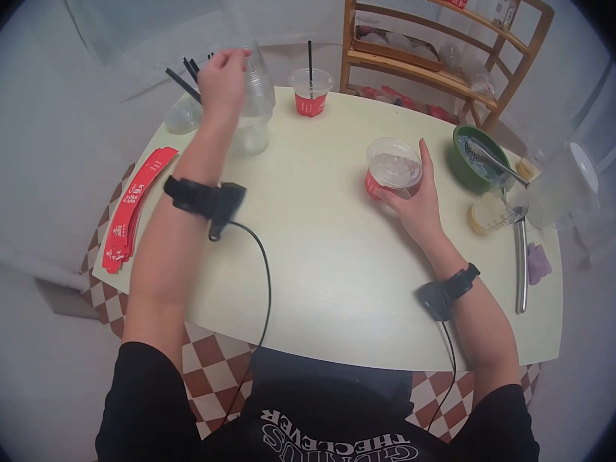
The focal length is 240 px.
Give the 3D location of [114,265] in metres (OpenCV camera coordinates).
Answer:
(-0.397, 0.069, 0.364)

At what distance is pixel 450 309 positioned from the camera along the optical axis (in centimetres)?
31.6

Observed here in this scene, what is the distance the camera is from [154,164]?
44.1cm

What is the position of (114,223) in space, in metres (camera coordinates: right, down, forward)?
(-0.405, -0.021, 0.375)

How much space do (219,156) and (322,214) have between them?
19.8 cm

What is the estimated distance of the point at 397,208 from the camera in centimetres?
36.3

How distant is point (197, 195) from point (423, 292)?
14.39 inches

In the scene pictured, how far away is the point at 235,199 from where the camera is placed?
11.18 inches

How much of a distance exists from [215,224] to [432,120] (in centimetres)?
56.5

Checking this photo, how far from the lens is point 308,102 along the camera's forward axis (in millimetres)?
462

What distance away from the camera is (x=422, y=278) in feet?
1.202

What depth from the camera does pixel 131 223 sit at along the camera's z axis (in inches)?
14.90

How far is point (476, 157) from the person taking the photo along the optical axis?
16.15 inches

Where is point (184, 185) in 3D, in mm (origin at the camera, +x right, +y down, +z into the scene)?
(-146, -56, 251)

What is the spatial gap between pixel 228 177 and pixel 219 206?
0.604ft

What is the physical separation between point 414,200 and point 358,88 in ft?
2.919

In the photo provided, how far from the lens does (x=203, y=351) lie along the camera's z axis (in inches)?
35.74

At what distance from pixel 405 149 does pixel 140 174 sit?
0.544 meters
